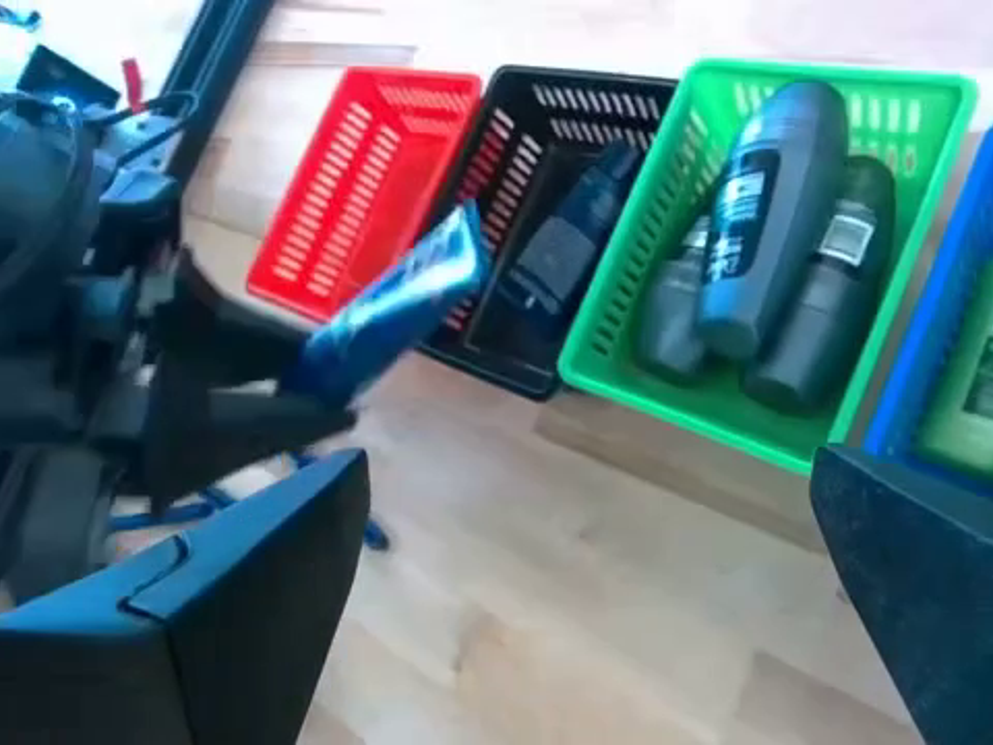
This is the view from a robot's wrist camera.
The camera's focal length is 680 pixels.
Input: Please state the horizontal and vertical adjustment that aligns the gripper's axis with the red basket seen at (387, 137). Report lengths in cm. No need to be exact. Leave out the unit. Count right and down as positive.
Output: -11, -5
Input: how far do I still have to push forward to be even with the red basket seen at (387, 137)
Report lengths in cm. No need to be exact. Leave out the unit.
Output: 37
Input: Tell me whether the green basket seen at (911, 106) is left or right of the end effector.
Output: right
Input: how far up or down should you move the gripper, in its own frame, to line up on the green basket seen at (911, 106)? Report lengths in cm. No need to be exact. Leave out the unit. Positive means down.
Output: -6
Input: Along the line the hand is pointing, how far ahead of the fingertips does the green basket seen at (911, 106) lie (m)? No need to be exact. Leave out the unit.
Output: 0.18
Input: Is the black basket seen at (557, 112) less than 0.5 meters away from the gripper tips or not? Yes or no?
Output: Yes
